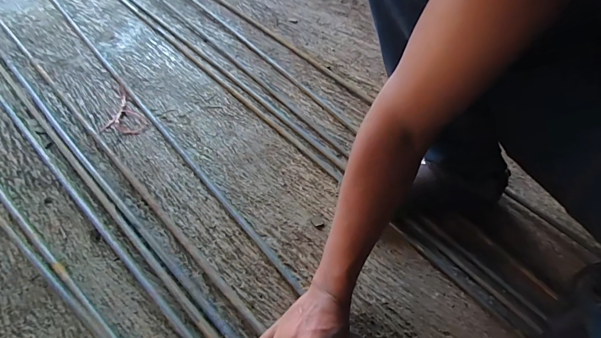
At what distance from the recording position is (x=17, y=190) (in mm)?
565

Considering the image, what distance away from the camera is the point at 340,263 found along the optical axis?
393mm

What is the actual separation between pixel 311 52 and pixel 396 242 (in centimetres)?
55.5

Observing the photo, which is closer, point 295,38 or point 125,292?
point 125,292

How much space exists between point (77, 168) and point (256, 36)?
1.827 ft

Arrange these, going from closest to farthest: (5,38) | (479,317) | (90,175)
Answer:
(479,317) → (90,175) → (5,38)

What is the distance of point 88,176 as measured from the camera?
0.584 meters

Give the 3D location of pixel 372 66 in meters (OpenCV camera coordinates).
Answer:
(0.181, -0.261, 0.829)

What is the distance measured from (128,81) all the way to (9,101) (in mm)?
239

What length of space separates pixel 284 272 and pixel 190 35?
2.350 ft

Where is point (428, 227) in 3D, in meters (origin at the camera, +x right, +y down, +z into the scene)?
(0.205, 0.094, 0.526)

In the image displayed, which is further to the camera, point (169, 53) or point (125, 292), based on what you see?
point (169, 53)

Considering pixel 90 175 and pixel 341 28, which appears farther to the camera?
pixel 341 28

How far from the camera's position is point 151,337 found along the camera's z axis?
42.8cm

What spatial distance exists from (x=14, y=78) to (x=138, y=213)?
518mm

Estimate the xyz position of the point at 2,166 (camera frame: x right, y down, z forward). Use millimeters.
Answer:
(-541, -4, 596)

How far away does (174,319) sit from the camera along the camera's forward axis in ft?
1.440

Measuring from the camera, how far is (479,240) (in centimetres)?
52.5

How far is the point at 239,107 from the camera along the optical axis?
2.321ft

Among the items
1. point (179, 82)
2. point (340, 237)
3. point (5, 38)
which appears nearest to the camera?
point (340, 237)

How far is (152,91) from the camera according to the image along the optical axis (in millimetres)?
736

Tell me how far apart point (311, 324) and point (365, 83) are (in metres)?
0.576

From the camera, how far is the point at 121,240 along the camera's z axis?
0.510 m
